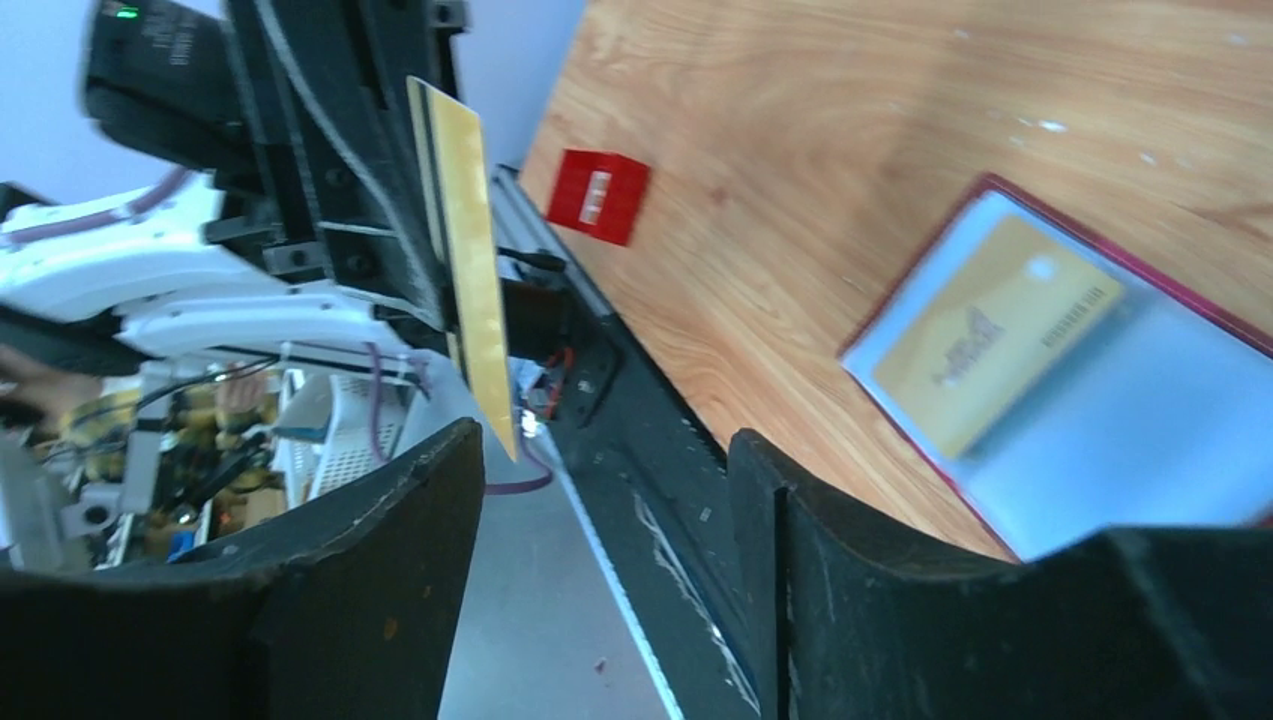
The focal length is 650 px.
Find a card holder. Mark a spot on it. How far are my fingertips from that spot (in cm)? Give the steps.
Where the fingertips would meet: at (604, 434), depth ≈ 14.9 cm
Card holder: at (1156, 420), depth ≈ 20.5 cm
Forward = object depth - fingertip depth = 20.5 - 14.9 = 5.6 cm
Right of the fingertips ≈ 17.5 cm
Down from the fingertips ≈ 0.3 cm
Total distance = √(forward² + right² + down²) = √(5.6² + 17.5² + 0.3²) = 18.4 cm
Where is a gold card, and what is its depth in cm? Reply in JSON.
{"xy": [466, 270], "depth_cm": 15.7}
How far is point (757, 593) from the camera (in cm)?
10.5
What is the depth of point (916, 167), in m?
0.297
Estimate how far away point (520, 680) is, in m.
0.516
